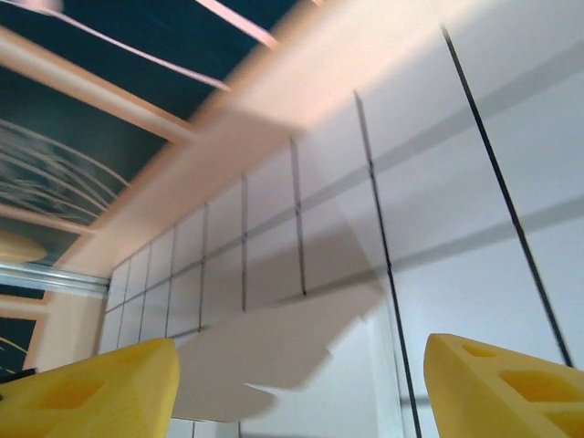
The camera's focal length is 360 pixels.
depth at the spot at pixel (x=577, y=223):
216 mm.
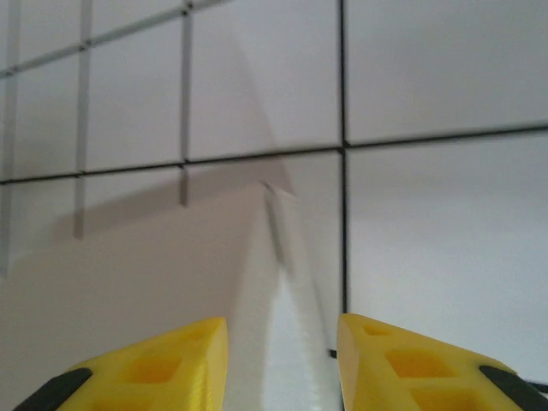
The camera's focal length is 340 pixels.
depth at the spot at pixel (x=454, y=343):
141 mm.
